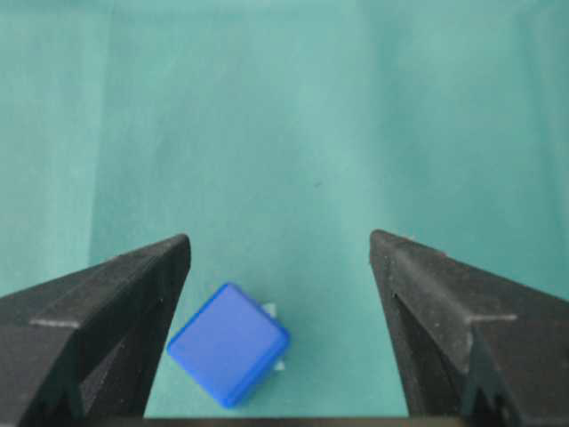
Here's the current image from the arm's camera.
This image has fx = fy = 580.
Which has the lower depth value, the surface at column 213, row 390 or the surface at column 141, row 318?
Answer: the surface at column 141, row 318
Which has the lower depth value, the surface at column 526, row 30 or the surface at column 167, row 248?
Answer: the surface at column 167, row 248
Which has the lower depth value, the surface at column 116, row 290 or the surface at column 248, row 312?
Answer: the surface at column 116, row 290
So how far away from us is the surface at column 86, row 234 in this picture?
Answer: approximately 31 cm
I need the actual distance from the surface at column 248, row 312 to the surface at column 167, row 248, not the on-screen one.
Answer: approximately 12 cm
